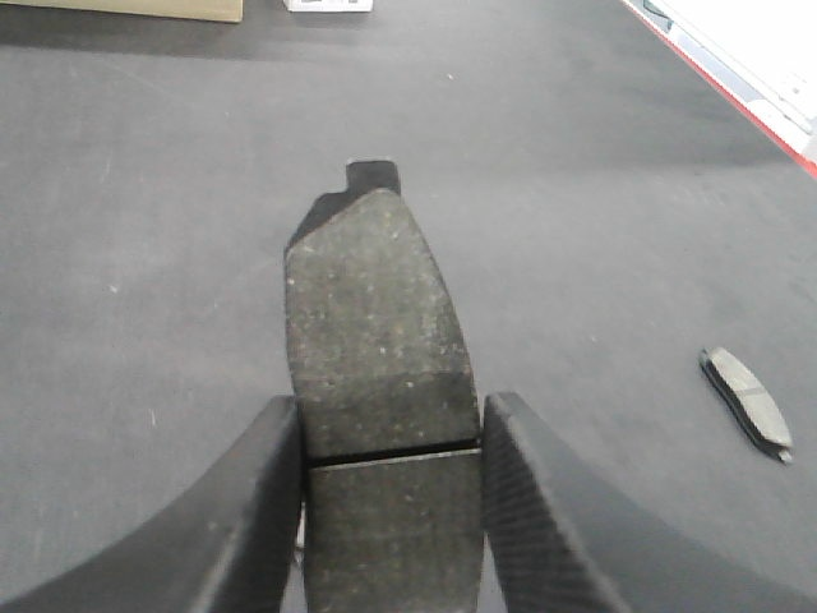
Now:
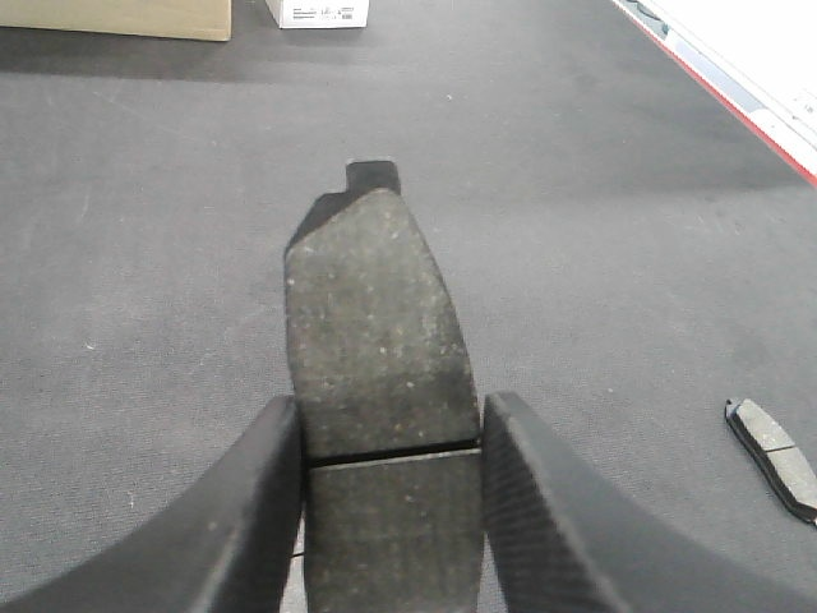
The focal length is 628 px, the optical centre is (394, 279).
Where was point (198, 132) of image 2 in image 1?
[212, 104]
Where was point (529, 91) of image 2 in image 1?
[527, 72]
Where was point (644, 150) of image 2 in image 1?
[635, 128]
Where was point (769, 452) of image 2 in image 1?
[739, 394]
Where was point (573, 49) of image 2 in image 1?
[572, 34]
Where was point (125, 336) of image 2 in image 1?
[146, 281]
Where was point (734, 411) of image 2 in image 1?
[709, 359]
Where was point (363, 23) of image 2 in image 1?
[368, 8]
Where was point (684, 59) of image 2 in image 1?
[679, 45]
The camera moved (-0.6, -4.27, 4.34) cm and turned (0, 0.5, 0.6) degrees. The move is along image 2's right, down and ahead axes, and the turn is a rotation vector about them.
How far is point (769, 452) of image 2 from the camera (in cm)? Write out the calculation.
In image 1: (739, 394)
Lens distortion: small
Corrected for the turn = (739, 394) rotated by (0, -0.5, -0.6) degrees = (733, 390)
Parallax in y = 390 - 452 = -62 px
Pixels from centre = 390 - 279 = 111 px
Depth = (focal length * move down - pixels from centre * move ahead) / parallax = (628 * (-4.27) - 111 * 4.34) / (-62) = (-2681.56 - 481.74) / (-62) = -3163.3 / (-62) = 51.0 cm
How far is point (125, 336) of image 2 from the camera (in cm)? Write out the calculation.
In image 1: (146, 281)
Lens distortion: small
Corrected for the turn = (146, 281) rotated by (0, -0.5, -0.6) degrees = (140, 284)
Parallax in y = 284 - 336 = -52 px
Pixels from centre = 284 - 279 = 5 px
Depth = (focal length * move down - pixels from centre * move ahead) / parallax = (628 * (-4.27) - 5 * 4.34) / (-52) = (-2681.56 - 21.7) / (-52) = -2703.26 / (-52) = 52.0 cm
